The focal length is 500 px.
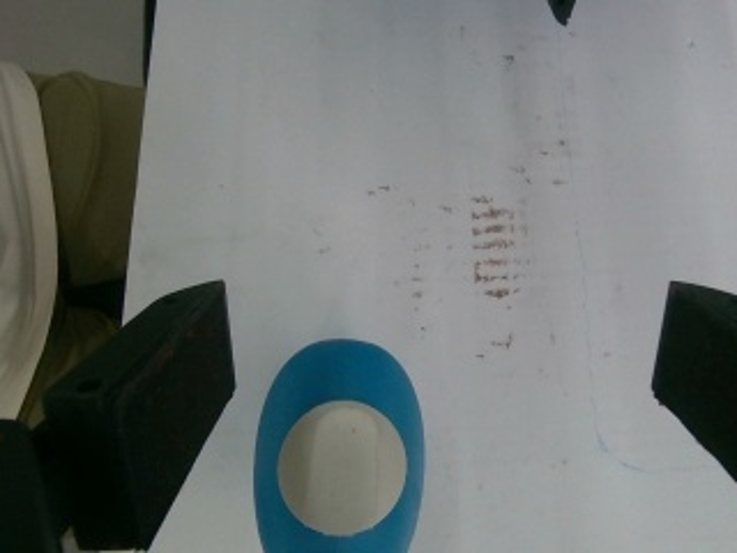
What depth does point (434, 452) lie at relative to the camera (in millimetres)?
312

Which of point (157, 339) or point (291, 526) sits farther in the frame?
point (291, 526)

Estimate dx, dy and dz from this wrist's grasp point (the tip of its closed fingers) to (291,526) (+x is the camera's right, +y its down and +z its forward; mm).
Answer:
(-36, 63, 28)

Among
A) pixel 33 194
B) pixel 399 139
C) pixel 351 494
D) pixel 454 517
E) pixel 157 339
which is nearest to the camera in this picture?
pixel 157 339

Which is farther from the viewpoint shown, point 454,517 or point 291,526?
point 454,517

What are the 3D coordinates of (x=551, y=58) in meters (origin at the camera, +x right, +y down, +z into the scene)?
(0.140, -0.166, 0.373)

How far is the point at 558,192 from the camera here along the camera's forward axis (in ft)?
1.15

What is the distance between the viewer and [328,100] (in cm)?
35.5

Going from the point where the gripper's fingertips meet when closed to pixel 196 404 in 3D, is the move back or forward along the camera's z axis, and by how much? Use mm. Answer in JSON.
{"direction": "back", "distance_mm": 28}

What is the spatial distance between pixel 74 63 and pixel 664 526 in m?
1.19

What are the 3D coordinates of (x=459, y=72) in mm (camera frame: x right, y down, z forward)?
(67, -151, 366)

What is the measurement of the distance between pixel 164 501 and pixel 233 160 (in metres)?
0.30

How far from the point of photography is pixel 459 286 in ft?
1.09

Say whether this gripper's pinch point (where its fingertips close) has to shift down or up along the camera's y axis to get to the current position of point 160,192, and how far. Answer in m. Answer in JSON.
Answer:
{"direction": "up", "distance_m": 0.061}

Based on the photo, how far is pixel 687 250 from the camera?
349 millimetres

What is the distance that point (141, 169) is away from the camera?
0.34 m

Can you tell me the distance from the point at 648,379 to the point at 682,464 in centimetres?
5.9

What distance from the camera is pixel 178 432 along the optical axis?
0.255 feet

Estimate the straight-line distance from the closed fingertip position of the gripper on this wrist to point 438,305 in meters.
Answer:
0.22

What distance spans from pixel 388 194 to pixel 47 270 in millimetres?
269

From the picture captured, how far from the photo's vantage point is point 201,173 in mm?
338

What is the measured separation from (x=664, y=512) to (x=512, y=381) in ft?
0.42

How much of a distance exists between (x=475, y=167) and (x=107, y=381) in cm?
31.9

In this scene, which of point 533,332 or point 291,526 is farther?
point 533,332

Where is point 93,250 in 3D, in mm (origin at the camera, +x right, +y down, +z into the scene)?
(-236, -23, 442)

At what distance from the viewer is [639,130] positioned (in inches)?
14.42

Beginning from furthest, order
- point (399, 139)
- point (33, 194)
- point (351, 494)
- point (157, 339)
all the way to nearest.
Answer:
point (33, 194) > point (399, 139) > point (351, 494) > point (157, 339)
